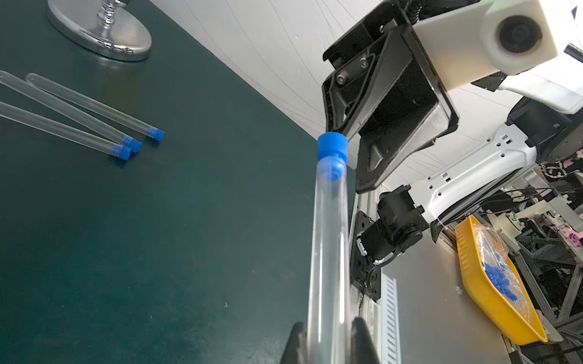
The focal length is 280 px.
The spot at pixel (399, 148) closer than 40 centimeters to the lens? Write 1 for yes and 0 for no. 1
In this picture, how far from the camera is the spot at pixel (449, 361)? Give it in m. About 0.499 meters.
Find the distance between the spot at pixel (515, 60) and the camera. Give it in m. About 0.144 meters from the camera.
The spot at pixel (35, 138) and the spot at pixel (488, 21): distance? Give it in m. roughly 0.453 meters
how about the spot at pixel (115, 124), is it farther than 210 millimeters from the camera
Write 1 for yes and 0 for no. 1
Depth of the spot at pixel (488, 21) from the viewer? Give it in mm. The spot at pixel (488, 21) sits about 144 millimeters away.
